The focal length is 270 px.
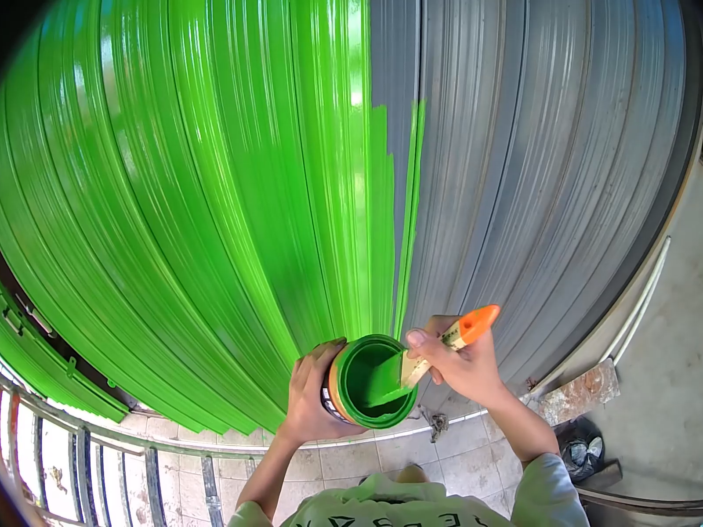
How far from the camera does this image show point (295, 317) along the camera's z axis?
0.533 meters

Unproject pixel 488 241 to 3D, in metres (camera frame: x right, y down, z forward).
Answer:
(0.285, -0.048, 0.515)

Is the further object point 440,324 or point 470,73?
point 470,73

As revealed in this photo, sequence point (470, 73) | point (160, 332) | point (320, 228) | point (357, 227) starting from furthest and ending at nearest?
point (160, 332)
point (320, 228)
point (357, 227)
point (470, 73)

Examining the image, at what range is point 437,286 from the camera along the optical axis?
0.531 meters

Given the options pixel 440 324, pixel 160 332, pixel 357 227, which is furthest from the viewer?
pixel 160 332

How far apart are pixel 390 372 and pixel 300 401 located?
0.379 feet

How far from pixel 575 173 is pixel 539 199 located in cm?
13.6

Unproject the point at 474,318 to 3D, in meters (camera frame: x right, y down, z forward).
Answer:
(0.094, 0.042, 0.191)

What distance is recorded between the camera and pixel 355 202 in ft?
1.225

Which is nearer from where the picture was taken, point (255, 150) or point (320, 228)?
point (255, 150)

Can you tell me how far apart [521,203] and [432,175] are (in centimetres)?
19.2

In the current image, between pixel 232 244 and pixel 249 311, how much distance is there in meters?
0.173

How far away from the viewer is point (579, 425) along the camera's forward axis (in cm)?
94.4

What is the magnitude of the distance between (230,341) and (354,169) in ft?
1.552

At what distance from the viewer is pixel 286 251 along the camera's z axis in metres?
0.437

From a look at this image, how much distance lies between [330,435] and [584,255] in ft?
2.532

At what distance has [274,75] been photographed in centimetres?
26.8

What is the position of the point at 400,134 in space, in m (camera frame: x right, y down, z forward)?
(0.065, -0.178, 0.340)

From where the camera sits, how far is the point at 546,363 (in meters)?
1.069

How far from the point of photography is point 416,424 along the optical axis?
3.824ft

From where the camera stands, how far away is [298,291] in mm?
501
